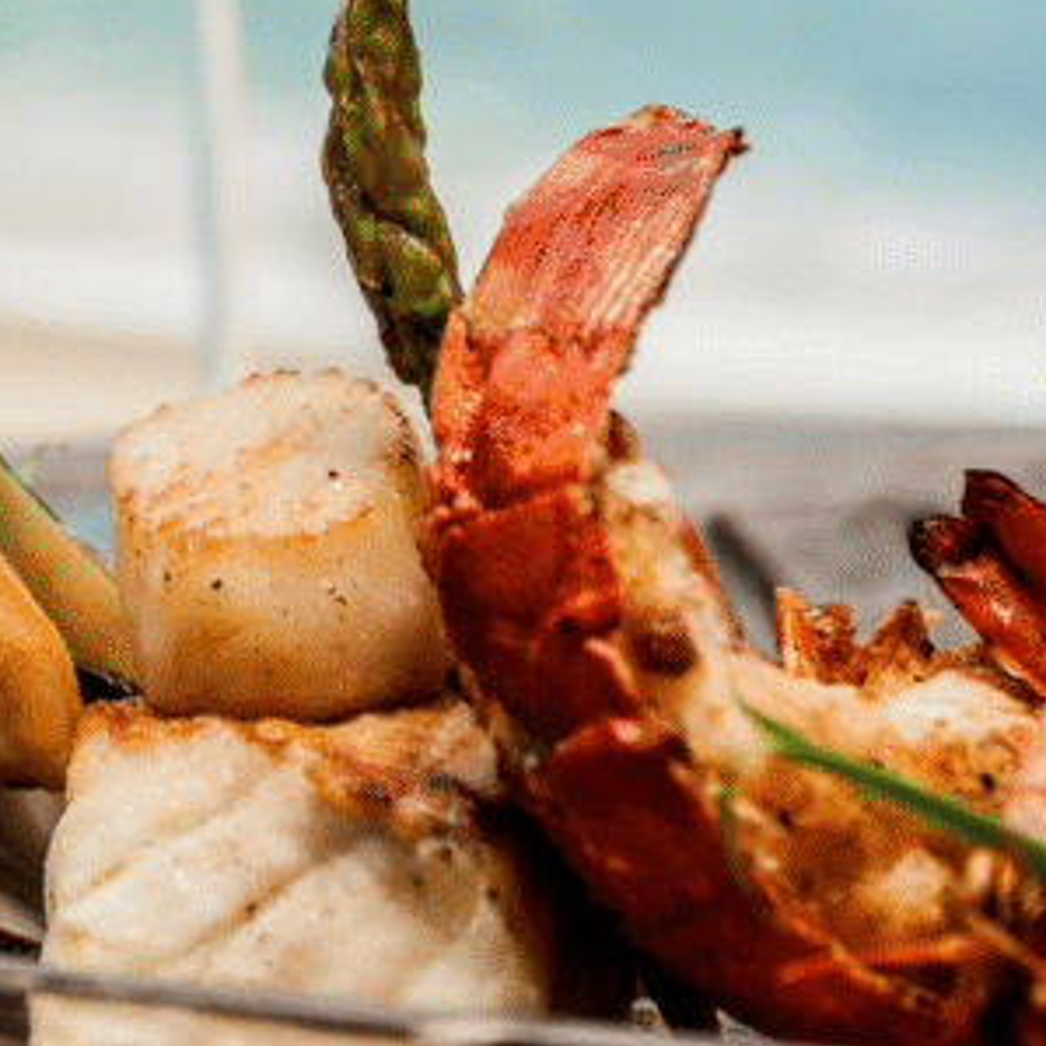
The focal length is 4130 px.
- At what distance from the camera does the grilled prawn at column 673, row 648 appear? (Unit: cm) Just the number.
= 43.2
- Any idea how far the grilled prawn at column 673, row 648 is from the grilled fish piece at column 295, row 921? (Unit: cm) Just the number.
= 5.0
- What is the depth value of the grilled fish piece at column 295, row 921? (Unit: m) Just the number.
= 0.439
